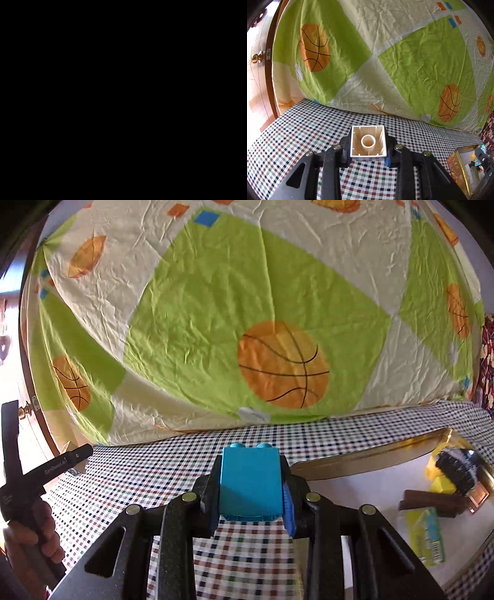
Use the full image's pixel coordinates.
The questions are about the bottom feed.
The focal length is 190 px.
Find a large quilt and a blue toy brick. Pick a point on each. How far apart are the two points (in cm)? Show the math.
Large quilt: at (247, 307), depth: about 27.0 cm
Blue toy brick: at (250, 481), depth: about 9.5 cm
Difference across the image: about 20.4 cm
Depth difference = 27.0 - 9.5 = 17.5 cm
Straight-line distance = sqrt(difference across the image^2 + depth difference^2) = sqrt(20.4^2 + 17.5^2) = 26.9 cm
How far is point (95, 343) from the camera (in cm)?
30.6
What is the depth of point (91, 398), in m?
0.352
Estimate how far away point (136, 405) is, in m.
0.367
